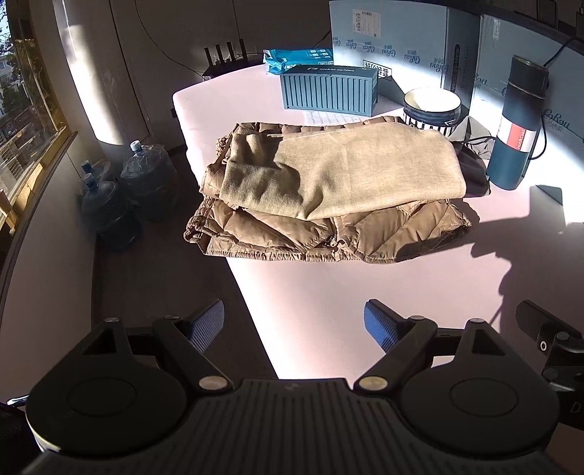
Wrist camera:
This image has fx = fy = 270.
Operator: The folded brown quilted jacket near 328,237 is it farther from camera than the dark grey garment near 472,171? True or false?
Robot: False.
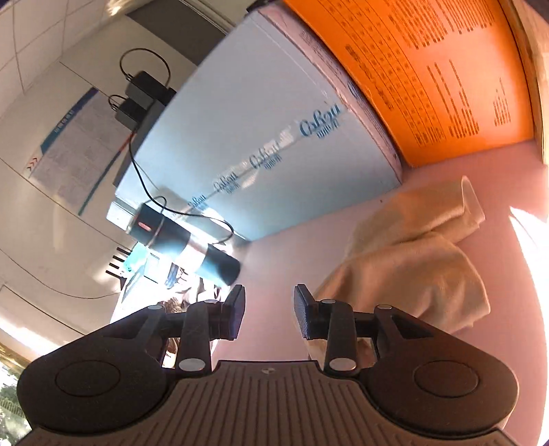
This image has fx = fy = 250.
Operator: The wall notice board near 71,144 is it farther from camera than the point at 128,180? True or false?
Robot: True.
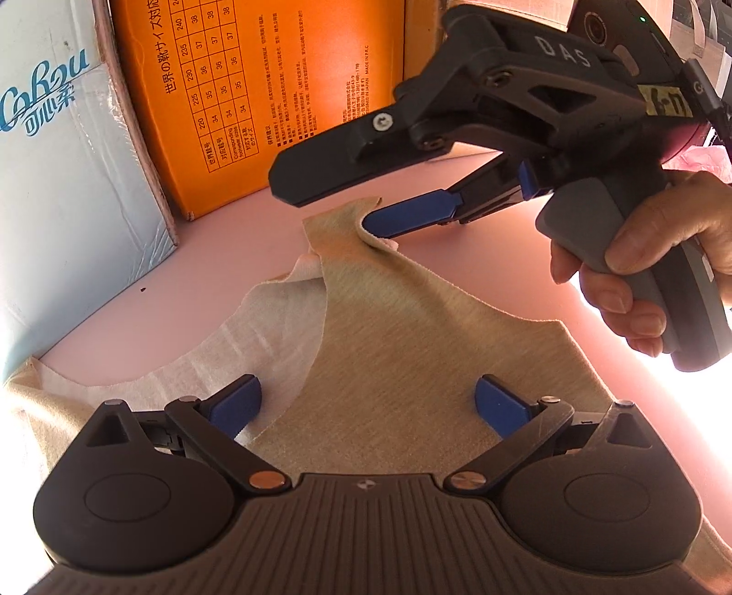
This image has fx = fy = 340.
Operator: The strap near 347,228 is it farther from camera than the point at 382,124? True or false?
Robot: True.
